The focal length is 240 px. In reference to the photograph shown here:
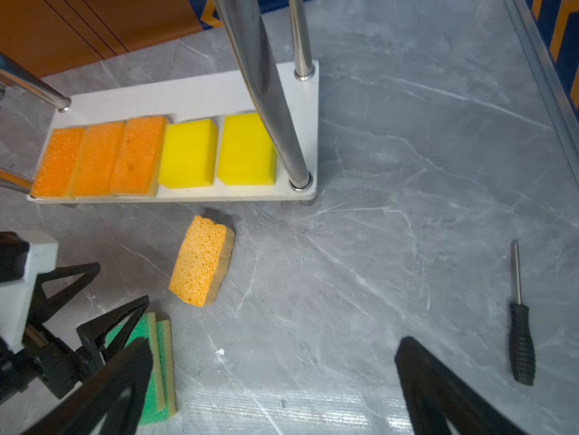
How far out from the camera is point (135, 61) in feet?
1.722

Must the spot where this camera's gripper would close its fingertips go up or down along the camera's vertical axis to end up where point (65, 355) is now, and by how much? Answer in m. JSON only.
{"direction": "down", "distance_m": 0.071}

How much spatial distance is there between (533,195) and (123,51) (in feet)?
2.709

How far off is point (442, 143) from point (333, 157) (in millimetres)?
152

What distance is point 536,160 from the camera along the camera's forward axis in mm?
328

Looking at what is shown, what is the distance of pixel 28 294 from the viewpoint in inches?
7.77

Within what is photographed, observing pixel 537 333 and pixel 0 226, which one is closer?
pixel 537 333

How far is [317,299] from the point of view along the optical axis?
33.6 cm

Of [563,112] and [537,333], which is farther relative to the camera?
[563,112]

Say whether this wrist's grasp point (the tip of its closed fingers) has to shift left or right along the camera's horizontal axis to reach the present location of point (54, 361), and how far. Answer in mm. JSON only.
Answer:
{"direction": "left", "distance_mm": 203}

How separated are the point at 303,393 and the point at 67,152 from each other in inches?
19.35

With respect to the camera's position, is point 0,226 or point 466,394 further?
point 0,226

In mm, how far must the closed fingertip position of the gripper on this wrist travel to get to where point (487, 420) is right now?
63

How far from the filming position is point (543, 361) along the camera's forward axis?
280 millimetres

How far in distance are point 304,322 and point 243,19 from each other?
314 millimetres

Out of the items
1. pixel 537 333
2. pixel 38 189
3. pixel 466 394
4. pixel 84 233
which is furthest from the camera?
pixel 84 233

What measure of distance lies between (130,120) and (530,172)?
0.566 metres

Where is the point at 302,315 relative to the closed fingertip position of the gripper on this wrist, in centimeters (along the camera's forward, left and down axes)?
(23.9, -2.3, 7.6)

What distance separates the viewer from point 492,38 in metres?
0.378

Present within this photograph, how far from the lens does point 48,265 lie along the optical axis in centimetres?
20.7

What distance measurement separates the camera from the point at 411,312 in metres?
0.313

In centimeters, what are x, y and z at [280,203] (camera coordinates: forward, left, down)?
(37.9, 1.4, -2.1)

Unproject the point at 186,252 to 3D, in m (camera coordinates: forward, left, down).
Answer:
(0.354, 0.153, 0.047)

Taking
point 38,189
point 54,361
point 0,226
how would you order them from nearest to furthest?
point 54,361 < point 38,189 < point 0,226

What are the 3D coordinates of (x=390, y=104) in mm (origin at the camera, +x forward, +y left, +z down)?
(384, -156, -165)

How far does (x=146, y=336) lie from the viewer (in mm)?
328
